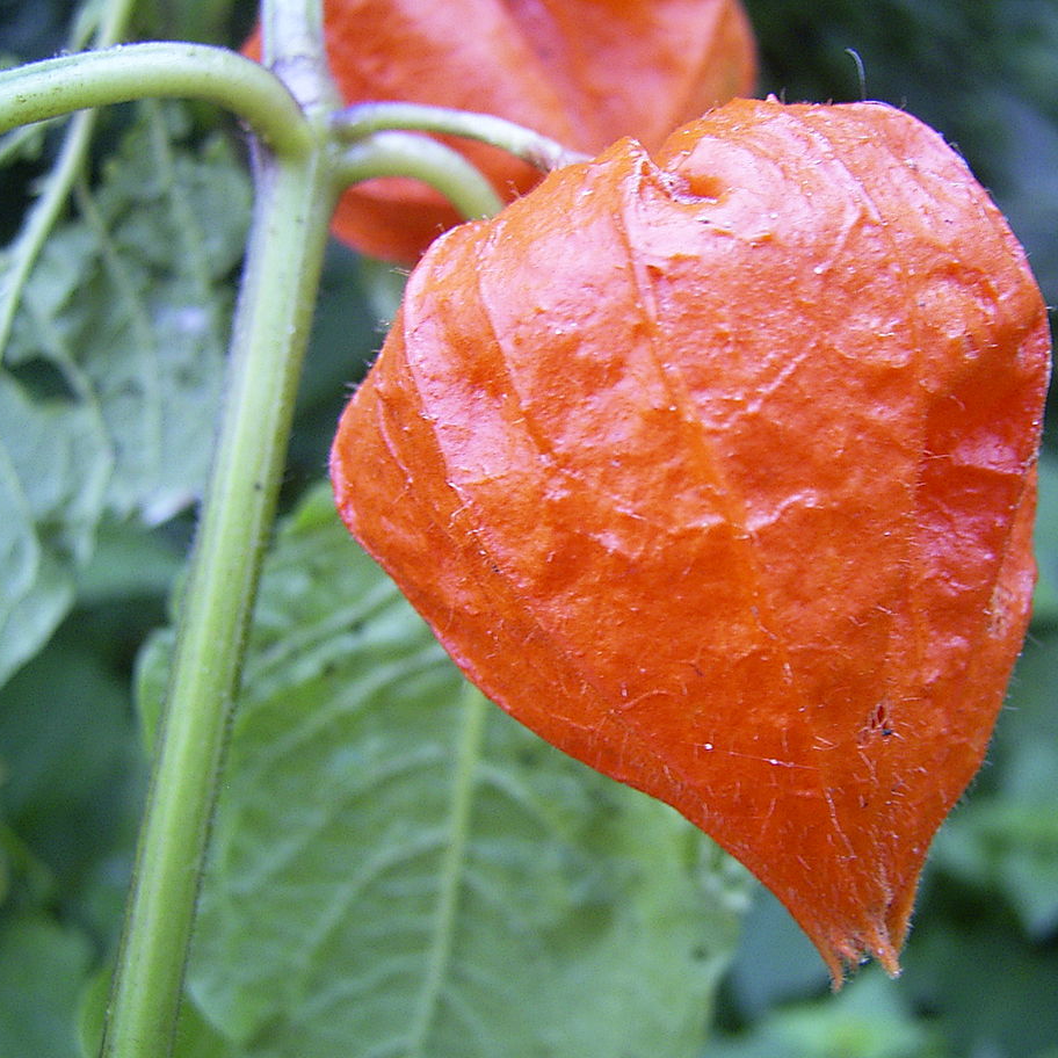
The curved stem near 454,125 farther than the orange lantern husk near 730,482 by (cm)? 2.6 cm
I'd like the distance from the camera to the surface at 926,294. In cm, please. 10.5 cm
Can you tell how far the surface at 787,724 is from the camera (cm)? 10.3 cm
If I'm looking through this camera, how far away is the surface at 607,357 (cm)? 10.3 cm
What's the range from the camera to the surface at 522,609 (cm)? 10.6 cm
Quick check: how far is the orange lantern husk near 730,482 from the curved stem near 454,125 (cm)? 4.2 cm
